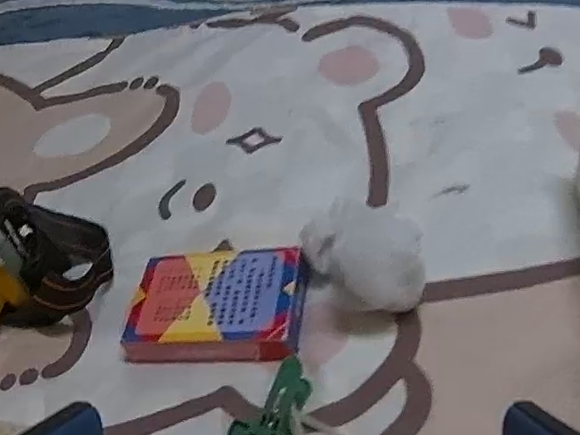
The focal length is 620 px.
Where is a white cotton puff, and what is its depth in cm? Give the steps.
Position in the image: (370, 249)
Edge pixels: (355, 305), (371, 208)
Apparent size = √((371 - 355)² + (305 - 208)²) = 98 px
True size ≈ 4.6 cm
Depth = focal length · true size / apparent size = 620 · 4.6 / 98 = 29.1 cm
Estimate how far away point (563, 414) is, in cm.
25.7
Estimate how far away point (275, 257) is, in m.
0.32
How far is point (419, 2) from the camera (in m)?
0.46
